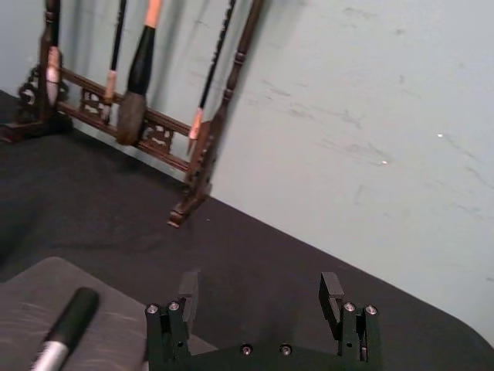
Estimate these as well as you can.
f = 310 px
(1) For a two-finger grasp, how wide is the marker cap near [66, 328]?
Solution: 2 centimeters
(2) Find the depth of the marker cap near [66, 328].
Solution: 20 centimeters
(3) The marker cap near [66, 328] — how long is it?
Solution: 4 centimeters
